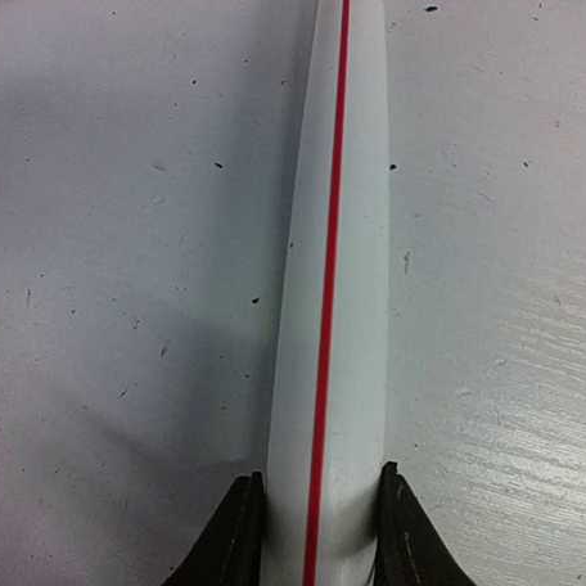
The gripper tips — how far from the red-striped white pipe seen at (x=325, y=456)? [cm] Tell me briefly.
1.1 cm from the fingertips.
